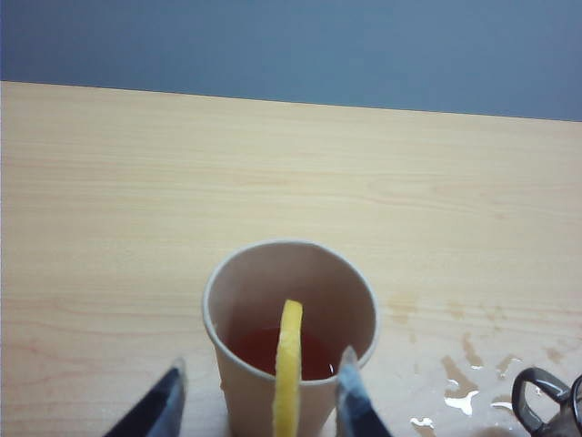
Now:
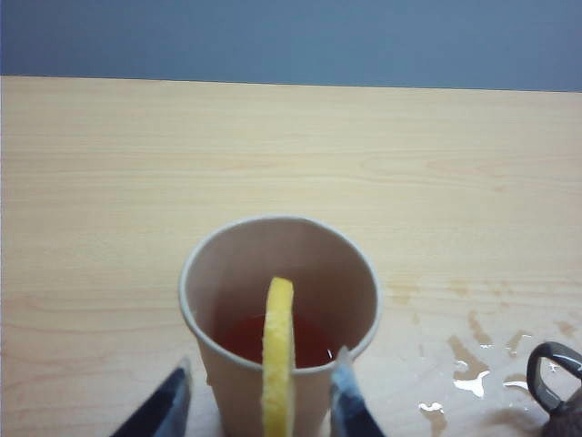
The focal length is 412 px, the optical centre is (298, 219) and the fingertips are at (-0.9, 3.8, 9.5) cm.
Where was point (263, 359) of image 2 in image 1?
[276, 371]
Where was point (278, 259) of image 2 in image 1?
[288, 279]
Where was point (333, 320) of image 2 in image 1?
[335, 336]
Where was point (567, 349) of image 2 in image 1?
[550, 375]
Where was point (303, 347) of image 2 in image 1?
[308, 360]
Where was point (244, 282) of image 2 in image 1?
[257, 298]
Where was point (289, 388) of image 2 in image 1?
[296, 397]
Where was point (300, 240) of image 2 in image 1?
[309, 263]
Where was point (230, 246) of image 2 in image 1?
[246, 265]
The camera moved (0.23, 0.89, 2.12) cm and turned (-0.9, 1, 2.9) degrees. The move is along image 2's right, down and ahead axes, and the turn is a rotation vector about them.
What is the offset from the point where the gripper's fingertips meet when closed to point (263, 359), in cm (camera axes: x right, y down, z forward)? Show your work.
Match in image 1: (276, 371)
Lens distortion: small
With the camera's turn undone = (276, 371) rotated by (0.9, -1, -2.9) degrees = (276, 365)
Shift in x = 276 - 263 = 13 px
Pixels from centre = 276 - 298 = -22 px
Depth = (focal length × move right - pixels from centre × move ahead) / shift = (412 × 0.23 - (-22) × 2.12) / 13 = (94.76 - (-46.64)) / 13 = 141.4 / 13 = 10.9 cm
Right of the camera = (x - centre x) × depth / focal length = (263 - 298) × 10.9 / 412 = -0.9 cm
Down from the camera = (y - centre y) × depth / focal length = (359 - 219) × 10.9 / 412 = 3.7 cm
From the fingertips = (right, down, depth) - fingertips = (-0.9, 3.7, 10.9) - (-0.9, 3.8, 9.5) = (0.0, -0.1, 1.4) cm
Between the fingers? maybe
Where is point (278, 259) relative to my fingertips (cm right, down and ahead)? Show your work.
Match in image 1: (288, 279)
Lens distortion: small
With the camera's turn undone = (288, 279) rotated by (0.9, -1, -2.9) degrees = (284, 273)
Shift in y = 273 - 259 = 14 px
Pixels from centre = 273 - 219 = 54 px
Depth = (focal length × move down - pixels from centre × move ahead) / shift = (412 × 0.89 - 54 × 2.12) / 14 = (366.68 - 114.48) / 14 = 252.2 / 14 = 18.0 cm
Right of the camera = (x - centre x) × depth / focal length = (278 - 298) × 18.0 / 412 = -0.9 cm
Down from the camera = (y - centre y) × depth / focal length = (259 - 219) × 18.0 / 412 = 1.7 cm
From the fingertips = (right, down, depth) - fingertips = (-0.9, 1.7, 18.0) - (-0.9, 3.8, 9.5) = (0.0, -2.1, 8.5) cm
Between the fingers? no
